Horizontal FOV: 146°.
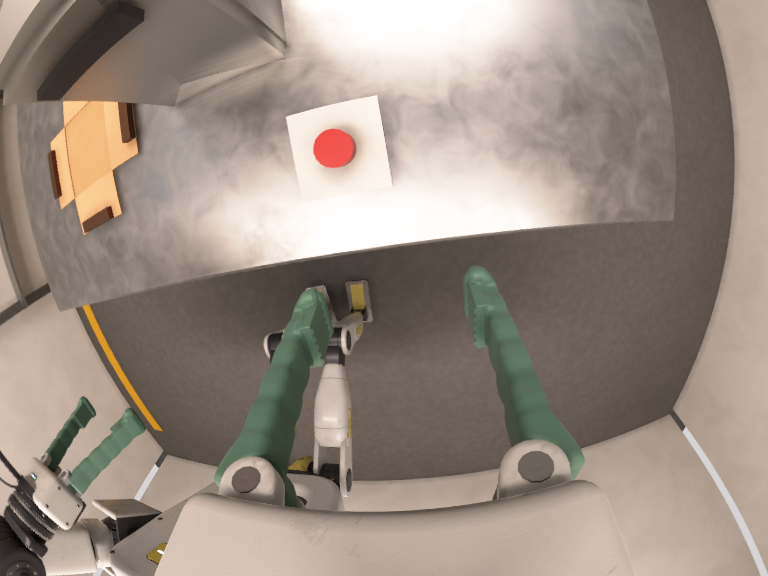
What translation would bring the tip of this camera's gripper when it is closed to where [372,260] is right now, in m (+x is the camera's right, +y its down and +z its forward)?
(-0.060, -0.136, 1.207)

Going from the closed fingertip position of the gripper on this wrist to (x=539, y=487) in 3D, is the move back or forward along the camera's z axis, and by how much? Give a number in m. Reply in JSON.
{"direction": "back", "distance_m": 0.125}

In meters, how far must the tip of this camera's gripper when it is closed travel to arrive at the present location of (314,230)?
0.281

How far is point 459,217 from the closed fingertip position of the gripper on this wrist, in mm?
266

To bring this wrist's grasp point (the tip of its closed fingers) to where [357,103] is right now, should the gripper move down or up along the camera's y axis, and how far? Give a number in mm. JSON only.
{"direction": "up", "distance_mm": 237}

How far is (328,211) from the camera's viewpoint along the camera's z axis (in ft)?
1.335

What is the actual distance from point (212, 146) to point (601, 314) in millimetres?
1890

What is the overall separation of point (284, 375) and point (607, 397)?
2444mm

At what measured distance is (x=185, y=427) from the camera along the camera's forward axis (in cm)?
212.1

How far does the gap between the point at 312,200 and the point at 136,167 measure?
0.367 meters

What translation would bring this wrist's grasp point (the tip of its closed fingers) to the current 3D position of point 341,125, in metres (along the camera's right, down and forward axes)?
(-0.060, -0.212, 0.159)

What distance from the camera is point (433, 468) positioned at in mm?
2043

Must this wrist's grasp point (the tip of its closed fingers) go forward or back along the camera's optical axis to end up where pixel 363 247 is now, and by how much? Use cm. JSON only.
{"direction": "forward", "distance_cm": 24.9}

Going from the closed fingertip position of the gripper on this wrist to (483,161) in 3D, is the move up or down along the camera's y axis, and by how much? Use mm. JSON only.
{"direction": "up", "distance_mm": 180}

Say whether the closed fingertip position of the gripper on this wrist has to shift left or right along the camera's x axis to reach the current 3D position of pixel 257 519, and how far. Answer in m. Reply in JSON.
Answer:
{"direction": "left", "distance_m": 0.033}

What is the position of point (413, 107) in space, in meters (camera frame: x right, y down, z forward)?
(0.038, -0.235, 0.342)

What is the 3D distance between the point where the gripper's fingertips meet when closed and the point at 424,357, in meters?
1.477

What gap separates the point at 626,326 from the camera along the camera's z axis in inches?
56.98

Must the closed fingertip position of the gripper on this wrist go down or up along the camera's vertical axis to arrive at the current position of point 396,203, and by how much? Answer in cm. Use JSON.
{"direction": "up", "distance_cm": 12.4}

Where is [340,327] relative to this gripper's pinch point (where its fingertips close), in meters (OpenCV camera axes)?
(-0.148, 0.119, 0.790)
